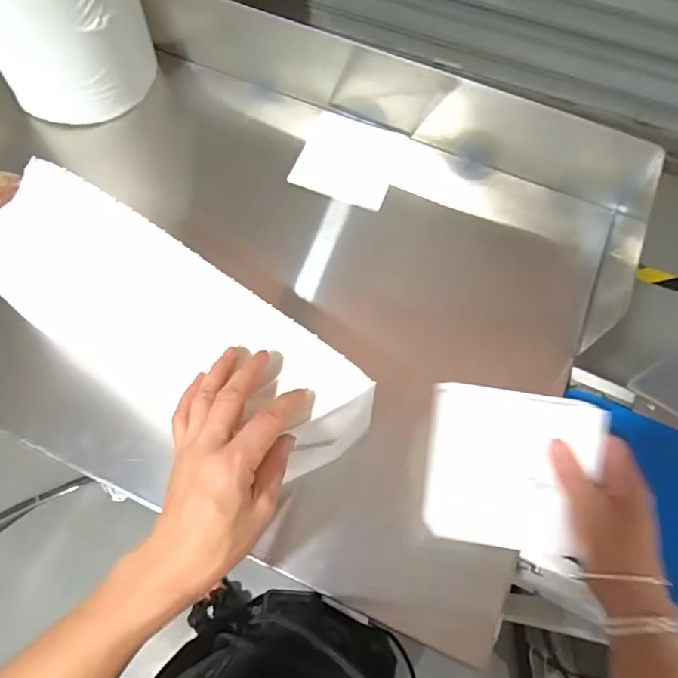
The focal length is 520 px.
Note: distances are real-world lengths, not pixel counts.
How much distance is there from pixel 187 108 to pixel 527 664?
50.75 inches

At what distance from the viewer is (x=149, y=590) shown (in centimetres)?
30.2

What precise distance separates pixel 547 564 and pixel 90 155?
69.0 cm

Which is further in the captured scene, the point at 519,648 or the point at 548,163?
the point at 519,648

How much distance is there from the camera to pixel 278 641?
0.399 metres

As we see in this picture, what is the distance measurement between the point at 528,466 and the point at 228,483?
9.72 inches

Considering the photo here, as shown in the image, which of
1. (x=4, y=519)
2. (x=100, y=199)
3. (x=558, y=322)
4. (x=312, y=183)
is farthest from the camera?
(x=4, y=519)

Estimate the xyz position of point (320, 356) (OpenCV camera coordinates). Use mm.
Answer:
(-14, 14, 398)

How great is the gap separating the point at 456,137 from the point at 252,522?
50.3 centimetres

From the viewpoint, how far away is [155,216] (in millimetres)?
804

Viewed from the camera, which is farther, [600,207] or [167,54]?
[167,54]

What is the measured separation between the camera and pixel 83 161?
0.666 metres

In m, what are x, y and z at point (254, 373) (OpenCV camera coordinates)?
(-0.058, 0.024, 0.360)

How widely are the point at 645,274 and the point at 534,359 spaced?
139.9 cm

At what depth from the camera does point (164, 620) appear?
30.1 centimetres

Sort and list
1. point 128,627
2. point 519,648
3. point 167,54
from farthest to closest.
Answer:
1. point 519,648
2. point 167,54
3. point 128,627

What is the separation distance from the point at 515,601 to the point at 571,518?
80.9cm

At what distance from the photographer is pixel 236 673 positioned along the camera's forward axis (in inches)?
14.99

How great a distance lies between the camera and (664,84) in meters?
2.116

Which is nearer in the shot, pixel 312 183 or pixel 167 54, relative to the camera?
pixel 312 183

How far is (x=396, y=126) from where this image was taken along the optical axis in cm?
64.0

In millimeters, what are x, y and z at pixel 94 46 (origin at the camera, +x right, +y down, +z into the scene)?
(-263, -315, 562)

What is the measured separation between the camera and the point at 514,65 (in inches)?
88.19
